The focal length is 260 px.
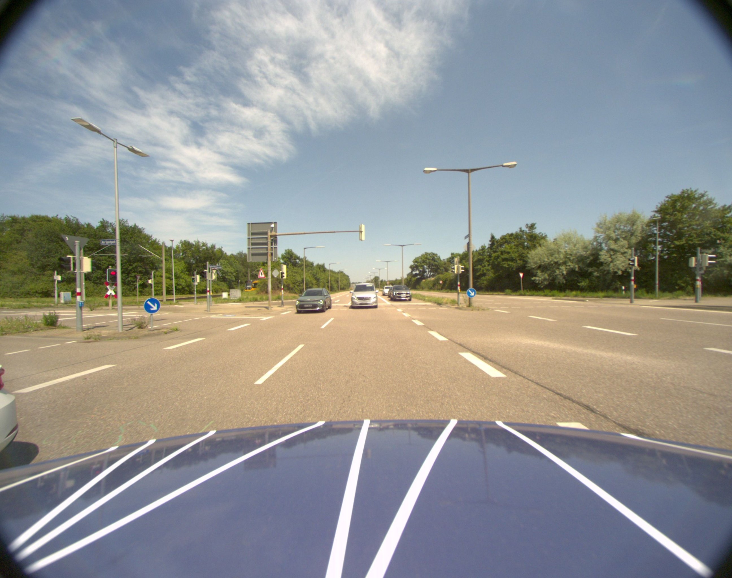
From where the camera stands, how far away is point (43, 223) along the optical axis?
43970 millimetres

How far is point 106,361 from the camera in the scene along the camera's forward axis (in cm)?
639

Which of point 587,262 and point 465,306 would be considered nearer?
point 465,306

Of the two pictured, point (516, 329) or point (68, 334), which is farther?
point (68, 334)

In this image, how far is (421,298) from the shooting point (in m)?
28.1

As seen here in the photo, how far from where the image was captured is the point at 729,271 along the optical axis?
21.3m

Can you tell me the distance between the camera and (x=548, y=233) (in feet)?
125

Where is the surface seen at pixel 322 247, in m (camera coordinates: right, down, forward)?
(-7.93, -7.83, 44.89)

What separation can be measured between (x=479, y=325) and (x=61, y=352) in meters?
13.5

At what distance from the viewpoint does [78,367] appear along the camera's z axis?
593cm

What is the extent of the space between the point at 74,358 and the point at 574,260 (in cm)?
4353

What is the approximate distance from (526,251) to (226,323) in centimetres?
3803

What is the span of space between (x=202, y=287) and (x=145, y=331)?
5262 centimetres

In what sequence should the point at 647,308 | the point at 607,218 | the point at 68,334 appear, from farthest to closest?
the point at 607,218, the point at 647,308, the point at 68,334

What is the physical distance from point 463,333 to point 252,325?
9.24 metres

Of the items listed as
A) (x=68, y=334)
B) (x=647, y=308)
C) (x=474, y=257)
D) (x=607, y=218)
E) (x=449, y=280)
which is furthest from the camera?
(x=449, y=280)

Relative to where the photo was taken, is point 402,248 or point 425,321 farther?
point 402,248

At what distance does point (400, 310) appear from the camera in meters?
16.5

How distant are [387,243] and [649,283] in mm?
32774

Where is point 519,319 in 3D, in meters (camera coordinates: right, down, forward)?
(6.40, 1.19, 10.84)

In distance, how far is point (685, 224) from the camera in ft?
75.2

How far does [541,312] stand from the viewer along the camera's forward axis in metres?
13.3

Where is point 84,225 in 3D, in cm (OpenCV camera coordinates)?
(-5424, -1279, 4934)
